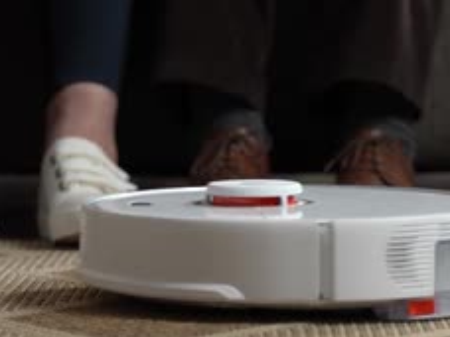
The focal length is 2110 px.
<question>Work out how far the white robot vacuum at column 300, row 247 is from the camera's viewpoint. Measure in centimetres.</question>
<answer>177.2 centimetres</answer>
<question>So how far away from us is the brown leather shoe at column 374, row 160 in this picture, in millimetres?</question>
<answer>2288 millimetres</answer>
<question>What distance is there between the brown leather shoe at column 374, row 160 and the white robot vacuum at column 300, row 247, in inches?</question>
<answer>20.8 inches</answer>
